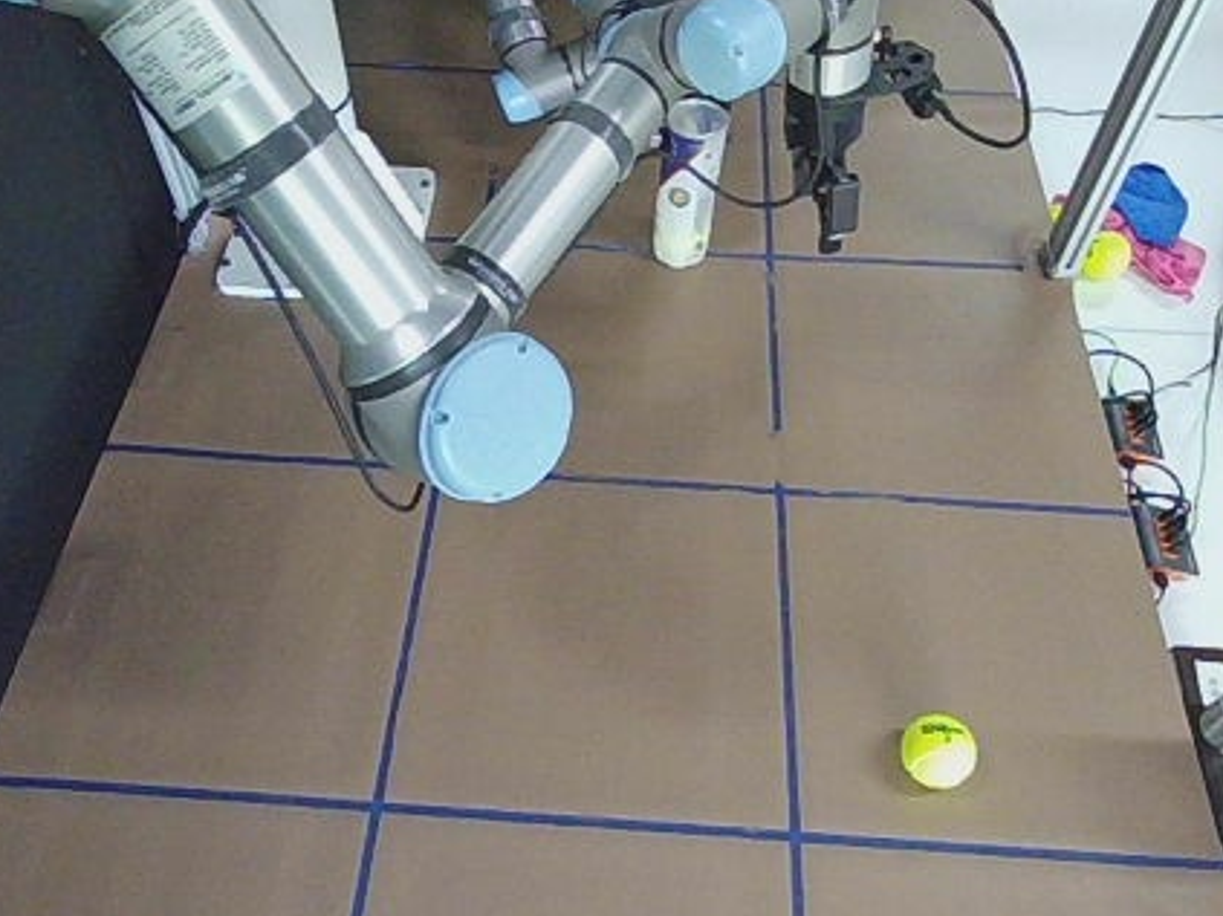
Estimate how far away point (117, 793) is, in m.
1.030
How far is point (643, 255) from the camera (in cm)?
146.0
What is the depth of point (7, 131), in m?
1.139
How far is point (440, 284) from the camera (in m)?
0.708
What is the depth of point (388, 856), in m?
0.995
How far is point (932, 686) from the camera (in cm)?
109.3
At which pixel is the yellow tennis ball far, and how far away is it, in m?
(938, 749), 0.996 m
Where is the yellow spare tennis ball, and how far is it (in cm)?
(1105, 255), 154.8 cm
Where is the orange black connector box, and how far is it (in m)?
(1131, 417), 1.378 m
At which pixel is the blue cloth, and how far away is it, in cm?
(1149, 197), 166.6 cm
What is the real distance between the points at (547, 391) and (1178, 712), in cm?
77.2
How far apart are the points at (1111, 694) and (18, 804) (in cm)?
108.5
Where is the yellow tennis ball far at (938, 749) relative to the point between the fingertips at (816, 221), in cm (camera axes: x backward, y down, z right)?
10.9, 52.3, 8.9
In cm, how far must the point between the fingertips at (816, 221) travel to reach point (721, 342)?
28.6
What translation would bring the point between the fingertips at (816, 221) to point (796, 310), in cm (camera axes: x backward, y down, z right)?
-29.4, 3.8, 3.9
